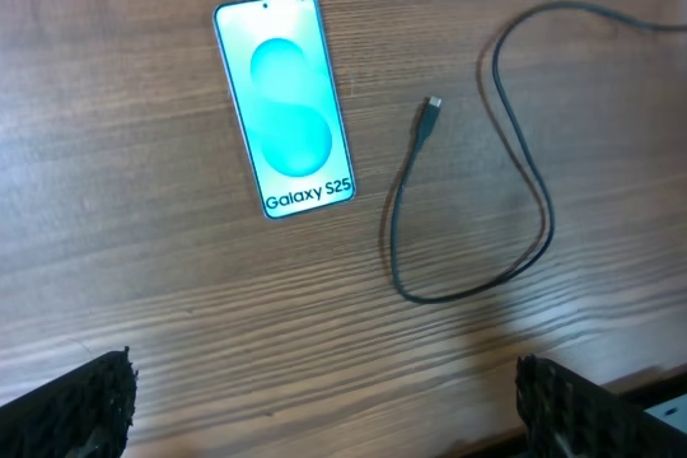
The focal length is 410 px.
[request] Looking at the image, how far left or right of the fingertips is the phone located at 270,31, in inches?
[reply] left 1.7 in
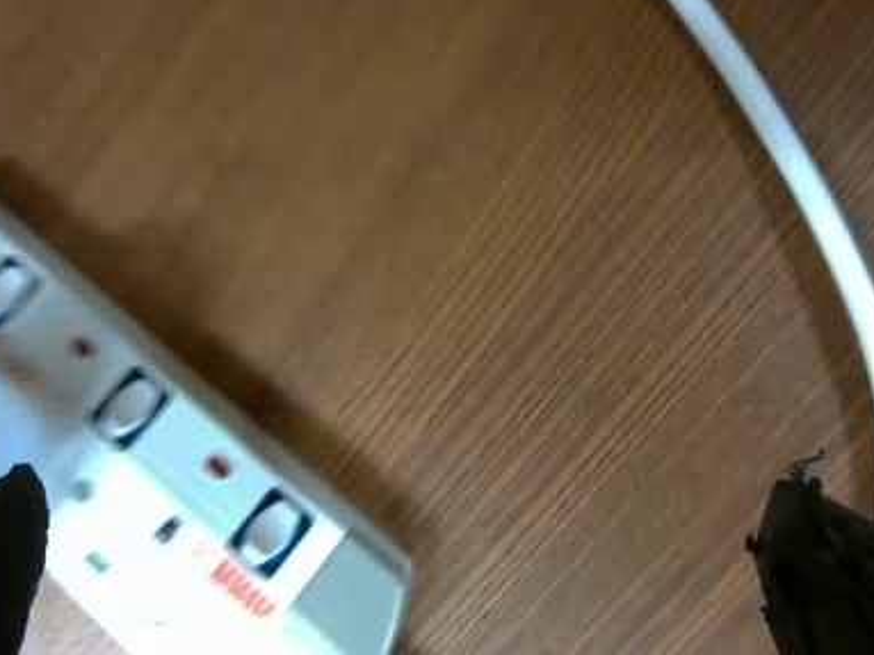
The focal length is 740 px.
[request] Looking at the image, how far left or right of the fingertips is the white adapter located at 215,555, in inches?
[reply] left 2.1 in
